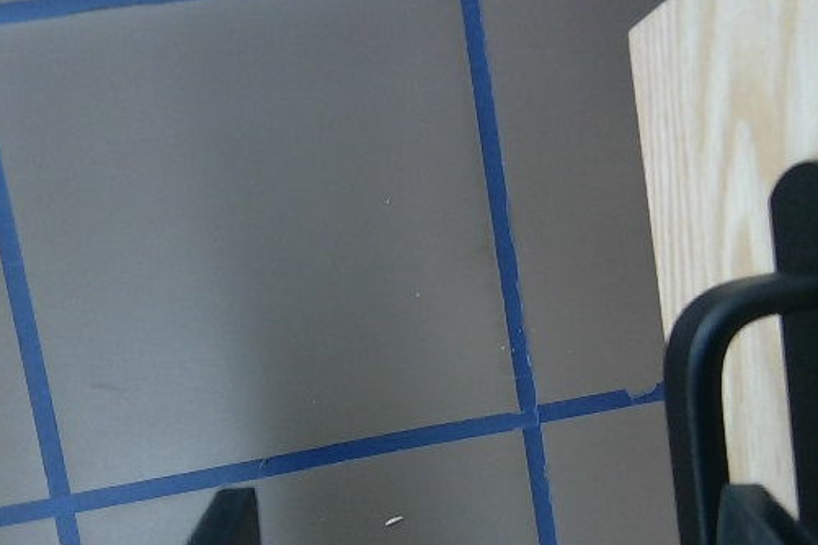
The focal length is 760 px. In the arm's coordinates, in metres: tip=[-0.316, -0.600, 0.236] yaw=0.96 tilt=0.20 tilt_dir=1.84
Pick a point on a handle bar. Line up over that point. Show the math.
Handle bar: pixel (697, 472)
Going straight down, the gripper lands at: (407, 375)
Gap right in the image ~ 0.043 m
Gap up in the image ~ 0.008 m, after correcting for the viewing angle (in raw pixels, the point is below the landing spot)
Image right, in the arm's axes = (cos(yaw), sin(yaw)) = (cos(0.96), sin(0.96)) = (0.574, 0.819)
Image up, in the arm's axes = (-sin(yaw), cos(yaw)) = (-0.819, 0.574)
Move = gap right * image right + gap up * image up = 0.043 * (0.574, 0.819) + 0.008 * (-0.819, 0.574) = (0.018, 0.040) m
New position = tip + move = (-0.316, -0.600) + (0.018, 0.040) = (-0.298, -0.560) m
Length of the move = sqrt(0.018**2 + 0.040**2) = 0.044 m
Lined up to begin with (within 0.02 m)? 0.044 >= 0.02, so no
